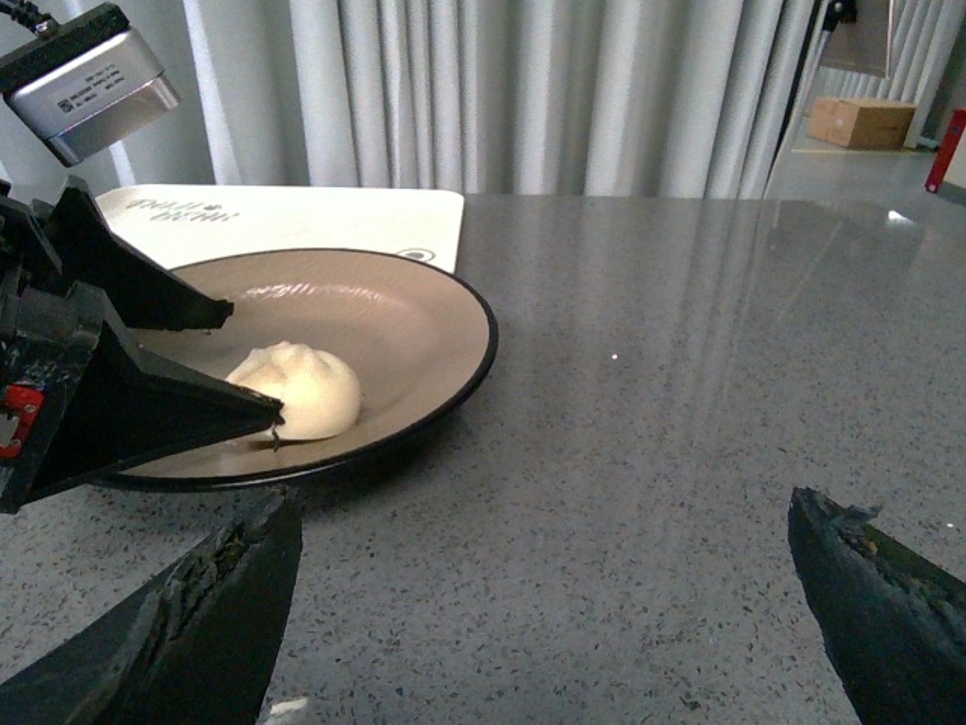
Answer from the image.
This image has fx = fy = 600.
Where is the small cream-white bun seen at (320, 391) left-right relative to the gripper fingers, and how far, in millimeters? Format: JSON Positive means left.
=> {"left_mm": 70}
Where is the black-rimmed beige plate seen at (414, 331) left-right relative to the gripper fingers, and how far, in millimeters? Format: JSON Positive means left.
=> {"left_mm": 48}
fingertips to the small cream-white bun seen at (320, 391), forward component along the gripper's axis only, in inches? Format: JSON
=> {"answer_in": 4.6}
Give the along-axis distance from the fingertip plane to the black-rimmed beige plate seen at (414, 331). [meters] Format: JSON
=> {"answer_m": 0.228}
